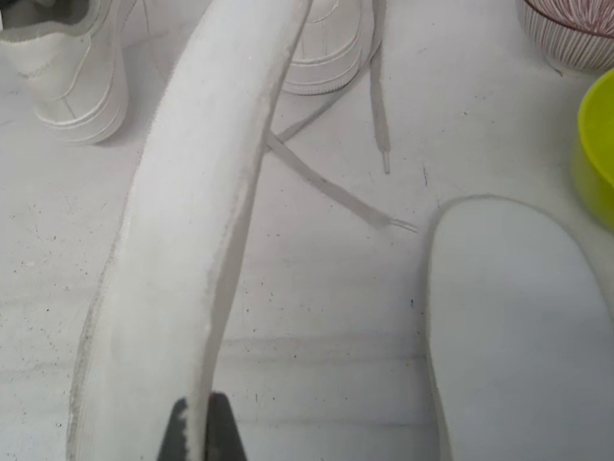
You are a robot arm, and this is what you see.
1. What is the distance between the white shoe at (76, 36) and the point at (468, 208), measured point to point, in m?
Approximately 0.286 metres.
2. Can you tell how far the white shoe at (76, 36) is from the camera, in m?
Approximately 0.250 metres.
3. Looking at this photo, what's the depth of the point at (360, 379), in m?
Approximately 0.247 metres.
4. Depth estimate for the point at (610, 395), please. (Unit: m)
Approximately 0.231 metres.
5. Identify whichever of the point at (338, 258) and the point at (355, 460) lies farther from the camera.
The point at (338, 258).
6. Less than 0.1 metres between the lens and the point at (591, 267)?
No.
